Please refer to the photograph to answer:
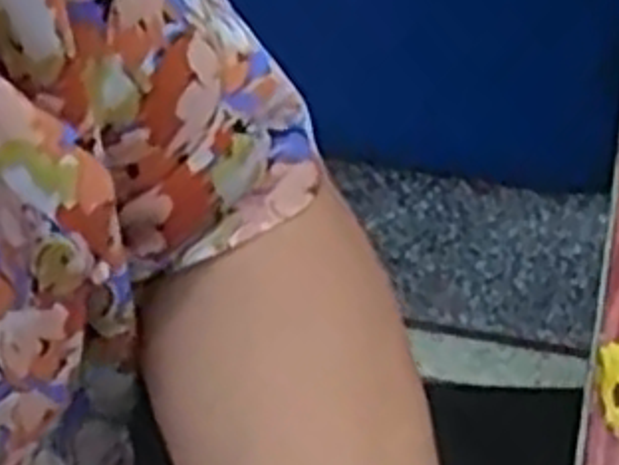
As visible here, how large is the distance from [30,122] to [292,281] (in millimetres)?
98

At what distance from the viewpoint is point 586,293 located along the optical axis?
1.181m

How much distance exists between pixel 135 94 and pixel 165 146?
17 mm

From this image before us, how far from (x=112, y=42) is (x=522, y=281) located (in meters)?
0.971

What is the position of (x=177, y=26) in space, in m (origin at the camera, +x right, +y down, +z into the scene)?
(-0.034, -0.053, 0.305)

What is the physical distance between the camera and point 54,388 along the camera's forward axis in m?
0.311

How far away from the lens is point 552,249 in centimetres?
122.9

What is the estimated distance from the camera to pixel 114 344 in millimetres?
340

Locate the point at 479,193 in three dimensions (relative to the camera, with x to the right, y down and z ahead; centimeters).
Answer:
(19.2, -4.4, 130.2)

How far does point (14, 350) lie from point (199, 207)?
6.3 centimetres

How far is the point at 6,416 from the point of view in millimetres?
297

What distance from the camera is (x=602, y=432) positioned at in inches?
14.88

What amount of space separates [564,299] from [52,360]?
0.938m

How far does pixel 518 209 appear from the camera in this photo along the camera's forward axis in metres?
1.268

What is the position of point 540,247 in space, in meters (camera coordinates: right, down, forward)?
(0.248, 0.016, 1.234)

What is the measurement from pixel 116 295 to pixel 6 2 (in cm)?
9.3

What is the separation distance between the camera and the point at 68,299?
1.002 feet

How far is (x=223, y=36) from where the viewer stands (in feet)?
1.076
